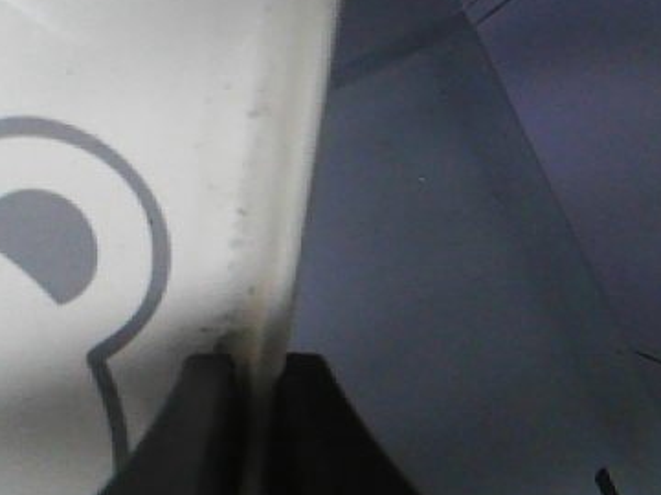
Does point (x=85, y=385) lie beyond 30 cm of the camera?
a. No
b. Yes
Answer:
a.
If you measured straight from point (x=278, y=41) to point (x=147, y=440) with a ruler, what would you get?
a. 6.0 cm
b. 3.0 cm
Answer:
a.
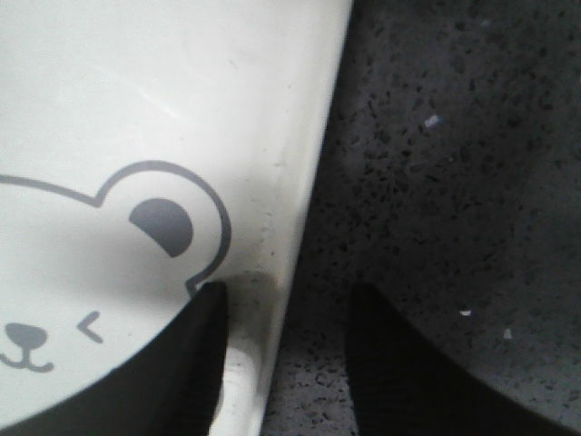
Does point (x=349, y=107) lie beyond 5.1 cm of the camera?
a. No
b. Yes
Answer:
b.
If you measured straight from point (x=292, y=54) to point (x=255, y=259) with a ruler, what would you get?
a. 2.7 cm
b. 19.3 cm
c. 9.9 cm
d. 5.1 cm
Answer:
d.
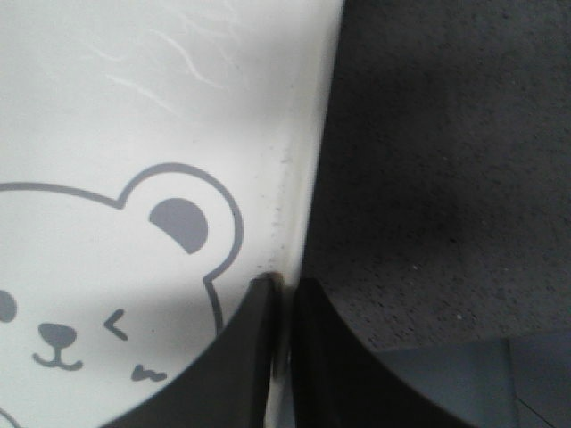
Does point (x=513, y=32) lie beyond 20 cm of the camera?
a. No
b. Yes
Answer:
b.
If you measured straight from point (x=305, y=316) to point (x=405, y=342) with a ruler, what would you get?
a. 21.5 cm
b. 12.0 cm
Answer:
a.
